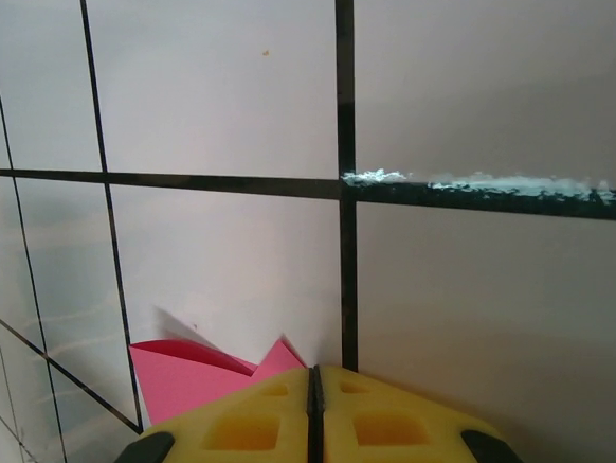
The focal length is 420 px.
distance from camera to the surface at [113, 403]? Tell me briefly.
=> The surface at [113, 403] sits about 17.5 cm away.
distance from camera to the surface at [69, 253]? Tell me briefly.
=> The surface at [69, 253] sits about 17.6 cm away.
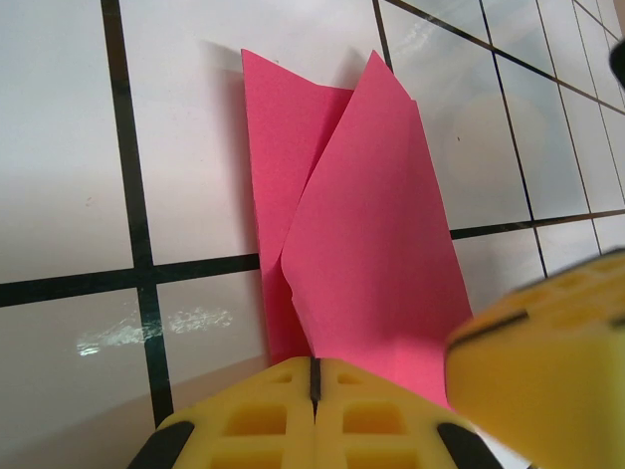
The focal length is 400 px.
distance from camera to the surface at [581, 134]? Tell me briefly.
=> The surface at [581, 134] sits about 29.7 cm away.
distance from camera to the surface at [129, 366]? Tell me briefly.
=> The surface at [129, 366] sits about 7.6 cm away.
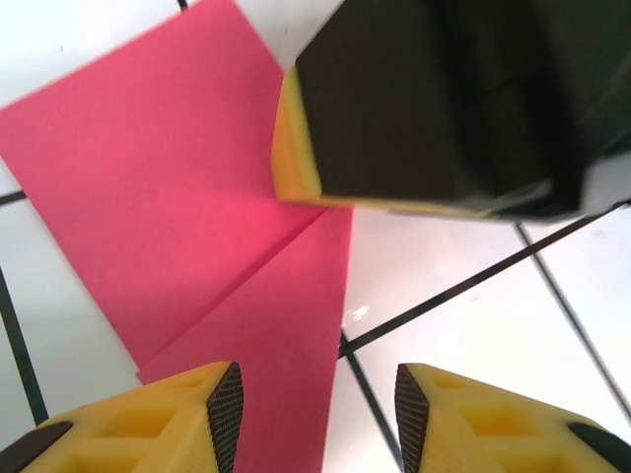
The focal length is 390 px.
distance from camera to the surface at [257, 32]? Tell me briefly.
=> The surface at [257, 32] sits about 18.2 cm away.
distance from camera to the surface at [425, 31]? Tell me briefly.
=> The surface at [425, 31] sits about 7.5 cm away.
